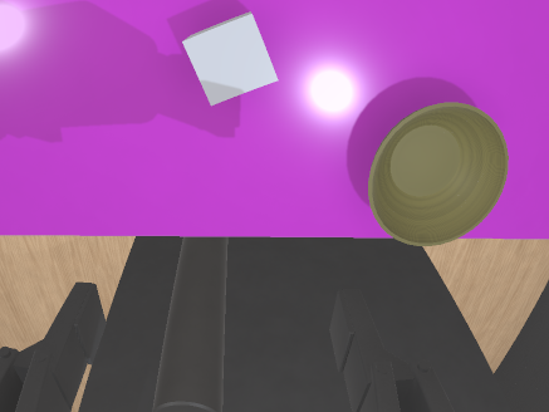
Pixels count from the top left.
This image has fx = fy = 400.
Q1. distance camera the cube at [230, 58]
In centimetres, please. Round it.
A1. The camera is 22 cm from the cube at [230, 58].

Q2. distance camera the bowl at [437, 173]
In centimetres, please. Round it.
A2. The camera is 31 cm from the bowl at [437, 173].

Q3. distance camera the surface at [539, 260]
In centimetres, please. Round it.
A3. The camera is 140 cm from the surface at [539, 260].

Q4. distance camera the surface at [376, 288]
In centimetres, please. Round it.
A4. The camera is 83 cm from the surface at [376, 288].

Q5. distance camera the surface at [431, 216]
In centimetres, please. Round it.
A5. The camera is 32 cm from the surface at [431, 216].

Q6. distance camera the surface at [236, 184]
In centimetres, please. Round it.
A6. The camera is 31 cm from the surface at [236, 184].

